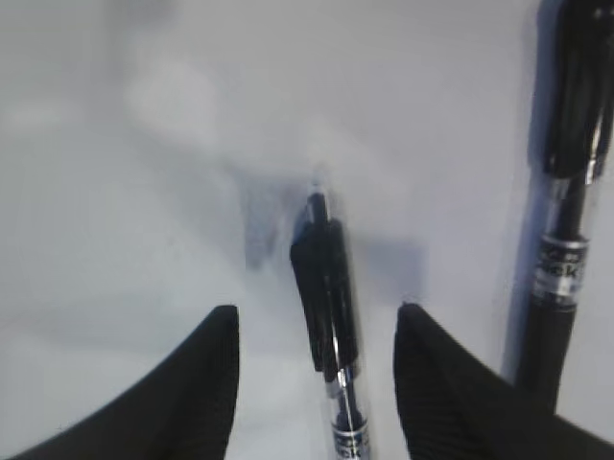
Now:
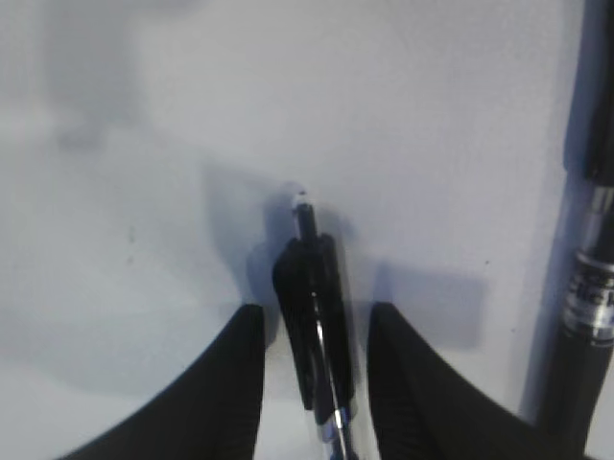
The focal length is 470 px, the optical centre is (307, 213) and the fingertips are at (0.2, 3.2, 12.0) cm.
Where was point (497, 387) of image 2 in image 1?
[482, 346]
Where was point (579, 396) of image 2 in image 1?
[550, 352]
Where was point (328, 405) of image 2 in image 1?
[334, 366]
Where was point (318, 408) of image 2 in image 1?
[327, 369]
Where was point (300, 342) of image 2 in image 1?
[311, 312]
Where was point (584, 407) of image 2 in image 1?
[554, 362]
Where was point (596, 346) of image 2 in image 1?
[560, 311]
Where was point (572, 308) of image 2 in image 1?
[539, 280]
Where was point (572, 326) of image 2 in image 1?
[540, 295]
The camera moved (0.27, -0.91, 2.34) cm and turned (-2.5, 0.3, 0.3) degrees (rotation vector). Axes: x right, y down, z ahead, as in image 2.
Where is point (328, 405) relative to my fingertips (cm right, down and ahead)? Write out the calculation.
Match in image 1: (334, 366)
Lens distortion: small
With the camera's turn undone = (334, 366) rotated by (2.5, -0.3, -0.3) degrees = (332, 343)
Parallax in y = 343 − 405 = -62 px
Pixels from centre = 343 − 213 = 130 px
Depth = (focal length × move down − pixels from centre × move ahead) / parallax = (470 × (-0.91) − 130 × 2.34) / (-62) = (-427.7 − 304.2) / (-62) = -731.9 / (-62) = 11.8 cm
Right of the camera = (x − centre x) × depth / focal length = (328 − 307) × 11.8 / 470 = 0.5 cm
Down from the camera = (y − centre y) × depth / focal length = (405 − 213) × 11.8 / 470 = 4.8 cm
From the fingertips = (right, down, depth) − fingertips = (0.5, 4.8, 11.8) − (0.2, 3.2, 12.0) = (0.3, 1.6, -0.2) cm
If I closed now, would that point be between the fingertips? maybe
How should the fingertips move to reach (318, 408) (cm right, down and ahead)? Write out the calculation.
Match in image 1: (327, 369)
Lens distortion: small
With the camera's turn undone = (327, 369) rotated by (2.5, -0.3, -0.3) degrees = (325, 346)
Parallax in y = 346 − 408 = -62 px
Pixels from centre = 346 − 213 = 133 px
Depth = (focal length × move down − pixels from centre × move ahead) / parallax = (470 × (-0.91) − 133 × 2.34) / (-62) = (-427.7 − 311.22) / (-62) = -738.92 / (-62) = 11.9 cm
Right of the camera = (x − centre x) × depth / focal length = (318 − 307) × 11.9 / 470 = 0.3 cm
Down from the camera = (y − centre y) × depth / focal length = (408 − 213) × 11.9 / 470 = 4.9 cm
From the fingertips = (right, down, depth) − fingertips = (0.3, 4.9, 11.9) − (0.2, 3.2, 12.0) = (0.1, 1.7, -0.1) cm
If I closed now, would that point be between the fingertips? maybe
